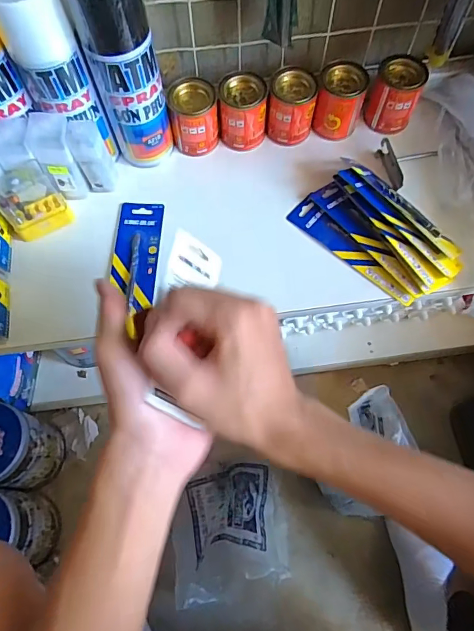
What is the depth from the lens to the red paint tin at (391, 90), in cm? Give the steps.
Edges: (410, 55), (376, 132)
Real size parallel to the image plane ≈ 9.9 cm
Apparent size = sqrt((410 - 376)^2 + (132 - 55)^2) = 84 px
Focal length ≈ 430 px
Distance = focal length * real size / apparent size = 430 * 9.9 / 84 = 50.7 cm
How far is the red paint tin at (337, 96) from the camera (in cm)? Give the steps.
Edges: (349, 61), (329, 140)
Real size parallel to the image plane ≈ 9.7 cm
Apparent size = sqrt((349 - 329)^2 + (140 - 61)^2) = 81 px
Distance = focal length * real size / apparent size = 430 * 9.7 / 81 = 51.5 cm
